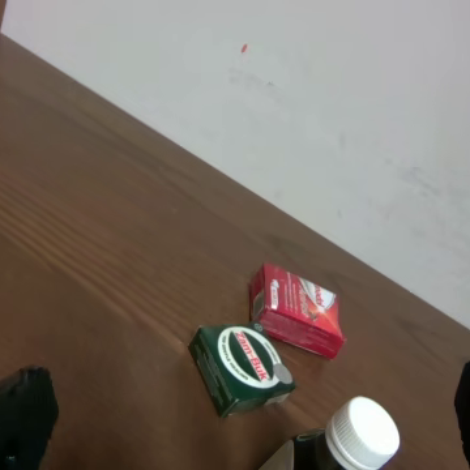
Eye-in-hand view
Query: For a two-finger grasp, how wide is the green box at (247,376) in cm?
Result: 6.1
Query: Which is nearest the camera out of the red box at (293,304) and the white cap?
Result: white cap
